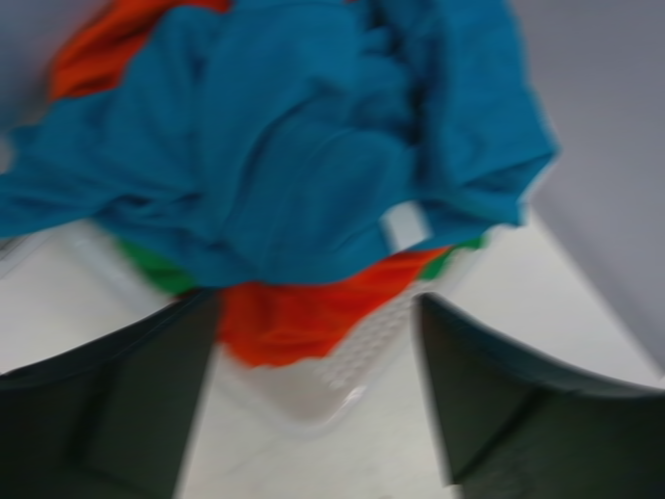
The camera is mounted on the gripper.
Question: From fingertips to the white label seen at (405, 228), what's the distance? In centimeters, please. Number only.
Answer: 9.0

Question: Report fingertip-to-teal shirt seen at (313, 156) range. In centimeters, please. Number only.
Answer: 6.8

